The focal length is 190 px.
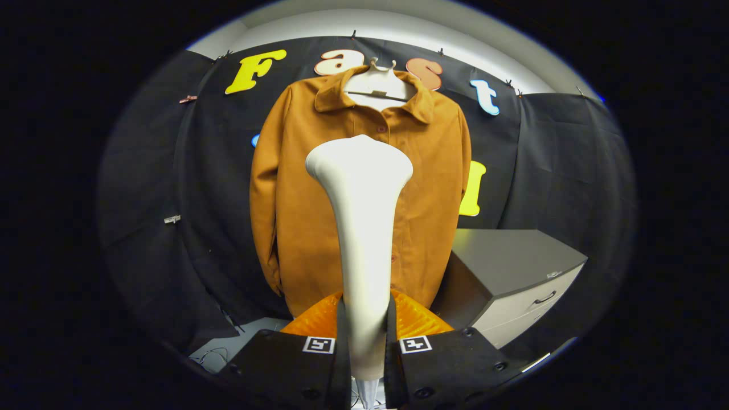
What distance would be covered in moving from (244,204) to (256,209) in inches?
17.67

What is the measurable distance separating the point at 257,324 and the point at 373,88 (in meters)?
1.528

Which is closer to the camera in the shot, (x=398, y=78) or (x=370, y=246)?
(x=370, y=246)

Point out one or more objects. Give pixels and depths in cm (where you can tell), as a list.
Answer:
- dark cloth [171, 200]
- cabinet [512, 267]: 26.8 cm
- jacket [296, 200]: 29.6 cm
- white steamer [361, 227]: 11.1 cm

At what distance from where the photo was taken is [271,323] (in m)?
0.934

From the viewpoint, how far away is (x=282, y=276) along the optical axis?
1.046 feet

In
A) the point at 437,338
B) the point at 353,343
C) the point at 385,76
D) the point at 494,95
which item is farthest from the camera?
the point at 494,95

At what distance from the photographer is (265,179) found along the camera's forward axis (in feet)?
0.916

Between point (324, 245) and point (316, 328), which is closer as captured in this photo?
point (316, 328)

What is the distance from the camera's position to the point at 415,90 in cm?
29.8

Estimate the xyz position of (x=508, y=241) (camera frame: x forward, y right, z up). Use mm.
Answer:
(392, 376, -89)

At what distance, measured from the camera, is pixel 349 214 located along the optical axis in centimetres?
11.3

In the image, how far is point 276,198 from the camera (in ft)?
0.955

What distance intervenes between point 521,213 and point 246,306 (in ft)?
5.694

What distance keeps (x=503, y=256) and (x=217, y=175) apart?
992mm

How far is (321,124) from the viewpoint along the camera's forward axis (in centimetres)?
27.9

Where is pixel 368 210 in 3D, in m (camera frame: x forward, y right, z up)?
(0.112, 0.000, 0.001)

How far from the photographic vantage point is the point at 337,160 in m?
0.115
